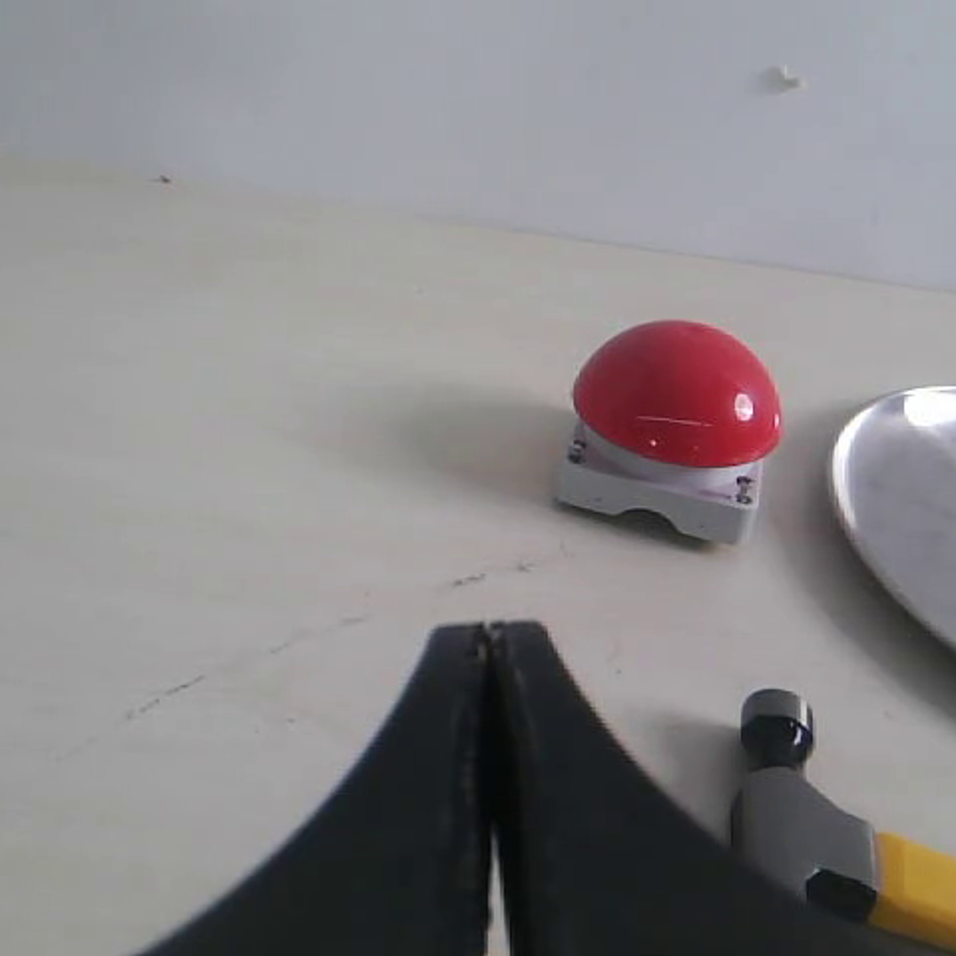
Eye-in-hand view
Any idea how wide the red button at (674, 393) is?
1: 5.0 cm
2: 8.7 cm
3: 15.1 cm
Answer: 2
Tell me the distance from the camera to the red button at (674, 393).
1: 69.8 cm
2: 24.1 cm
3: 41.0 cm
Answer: 3
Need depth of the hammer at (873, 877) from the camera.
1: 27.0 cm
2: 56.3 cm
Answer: 1
